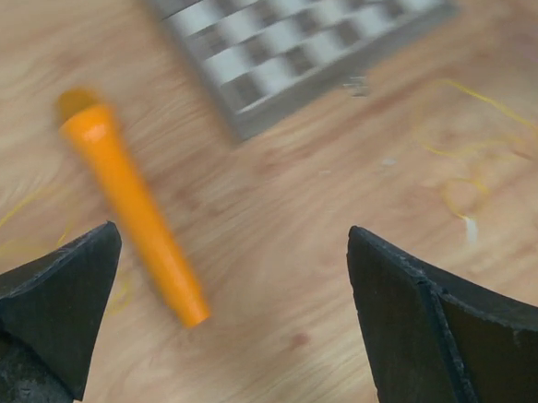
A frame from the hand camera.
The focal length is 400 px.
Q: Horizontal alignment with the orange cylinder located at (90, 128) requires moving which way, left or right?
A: Left.
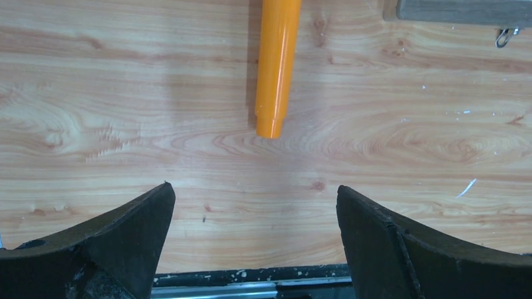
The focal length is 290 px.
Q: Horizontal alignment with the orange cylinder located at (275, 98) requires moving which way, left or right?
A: Right.
